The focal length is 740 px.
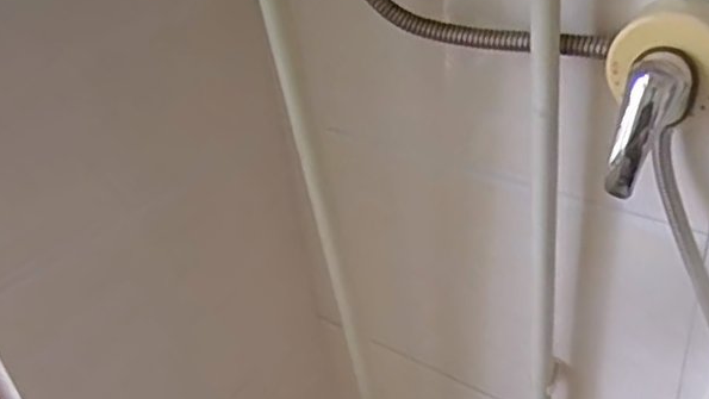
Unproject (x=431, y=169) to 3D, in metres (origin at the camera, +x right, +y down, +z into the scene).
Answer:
(0.078, -0.030, 0.742)

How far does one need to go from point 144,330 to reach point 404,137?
34.5 centimetres

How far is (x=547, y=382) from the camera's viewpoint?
712 millimetres

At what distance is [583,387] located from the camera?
73.0cm

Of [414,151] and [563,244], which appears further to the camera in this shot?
[414,151]

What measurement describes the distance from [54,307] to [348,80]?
14.15 inches

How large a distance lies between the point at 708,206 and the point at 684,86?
0.13m

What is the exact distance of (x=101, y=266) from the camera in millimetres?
723

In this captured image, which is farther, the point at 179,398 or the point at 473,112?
the point at 179,398

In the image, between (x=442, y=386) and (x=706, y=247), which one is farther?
(x=442, y=386)

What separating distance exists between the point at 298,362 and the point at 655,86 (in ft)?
2.07

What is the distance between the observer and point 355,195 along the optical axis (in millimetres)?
722

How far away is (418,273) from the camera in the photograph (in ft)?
2.67

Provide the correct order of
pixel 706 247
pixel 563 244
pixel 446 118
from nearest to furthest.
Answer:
pixel 706 247 < pixel 563 244 < pixel 446 118

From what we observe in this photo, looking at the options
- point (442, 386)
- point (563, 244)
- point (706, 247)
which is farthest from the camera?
point (442, 386)

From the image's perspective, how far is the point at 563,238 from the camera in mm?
628

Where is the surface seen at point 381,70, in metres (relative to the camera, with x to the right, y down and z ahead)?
(0.025, -0.117, 0.667)

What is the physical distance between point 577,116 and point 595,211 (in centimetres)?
9.5

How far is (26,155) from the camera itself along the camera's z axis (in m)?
0.62

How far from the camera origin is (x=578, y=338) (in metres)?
0.70

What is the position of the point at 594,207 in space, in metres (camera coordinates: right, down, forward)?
(0.204, 0.007, 0.625)

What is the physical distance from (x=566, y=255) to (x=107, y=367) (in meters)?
0.49

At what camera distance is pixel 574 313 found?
0.68 m
